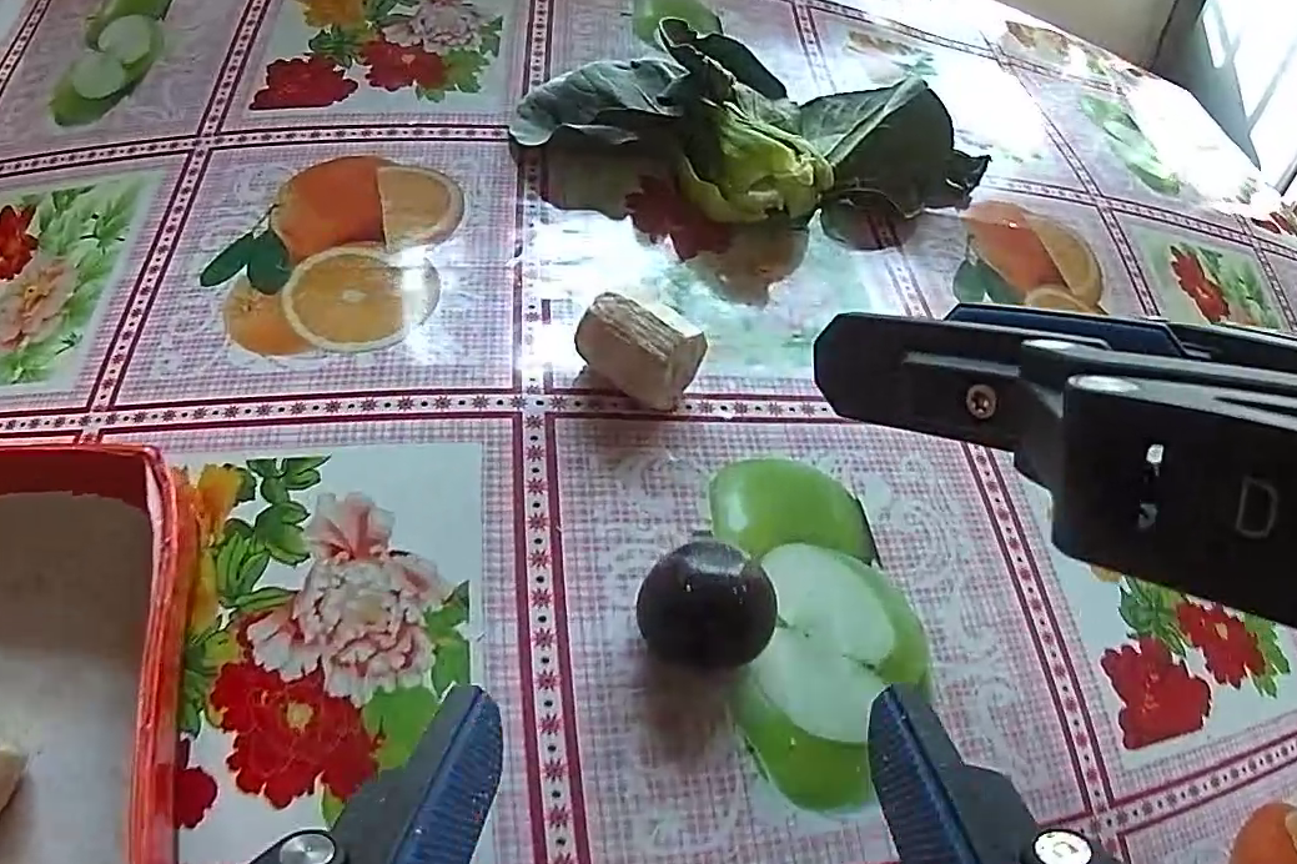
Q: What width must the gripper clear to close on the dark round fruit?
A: Probably around 27 mm.
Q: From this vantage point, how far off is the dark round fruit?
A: The dark round fruit sits about 146 mm away.
